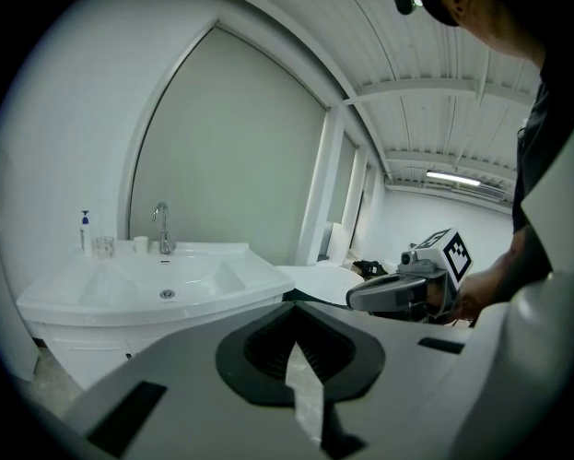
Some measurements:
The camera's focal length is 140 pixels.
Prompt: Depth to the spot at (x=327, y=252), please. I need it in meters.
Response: Somewhere near 2.48 m.

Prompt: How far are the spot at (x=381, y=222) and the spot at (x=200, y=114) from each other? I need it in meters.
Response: roughly 4.46 m

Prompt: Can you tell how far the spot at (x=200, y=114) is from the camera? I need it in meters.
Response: That's 0.68 m.

